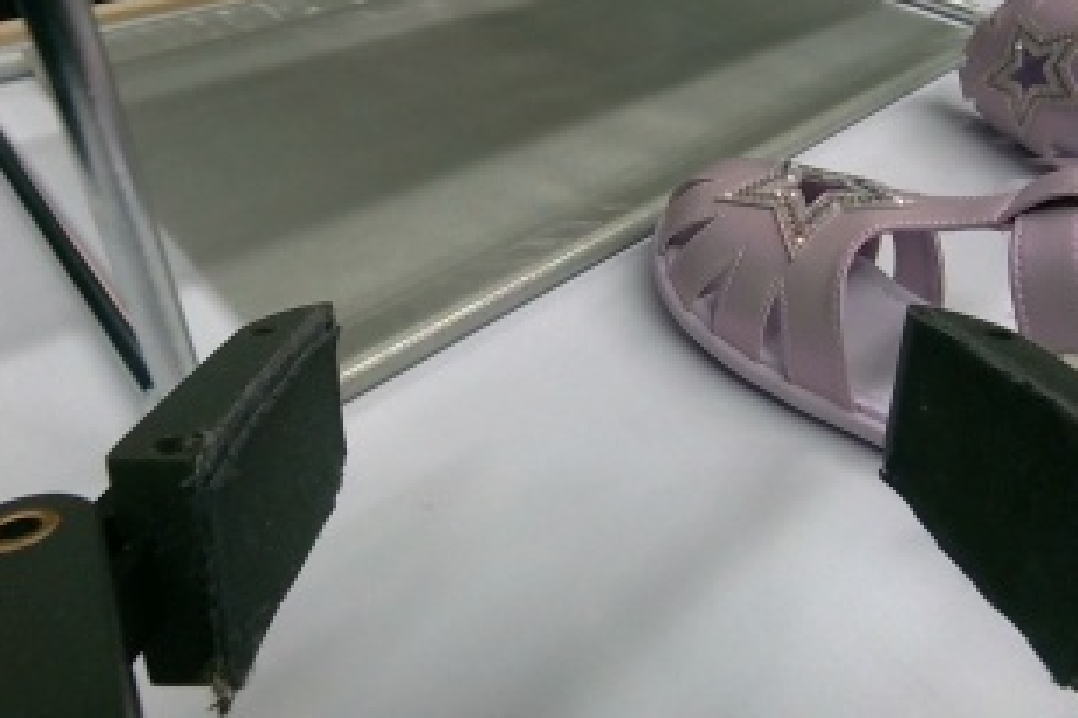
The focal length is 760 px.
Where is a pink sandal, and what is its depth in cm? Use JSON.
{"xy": [782, 299], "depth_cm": 19.9}
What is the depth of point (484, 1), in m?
0.425
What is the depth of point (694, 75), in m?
0.364
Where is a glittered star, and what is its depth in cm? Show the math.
Pixel: (1030, 78)
Edge pixels: (992, 73), (1072, 77)
Size in pixels = √((1072 − 992)² + (77 − 73)²) = 80 px
Actual size ≈ 3.1 cm
Depth = focal length × actual size / size in pixels = 760 × 3.1 / 80 = 29.4 cm
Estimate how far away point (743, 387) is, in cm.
21.3
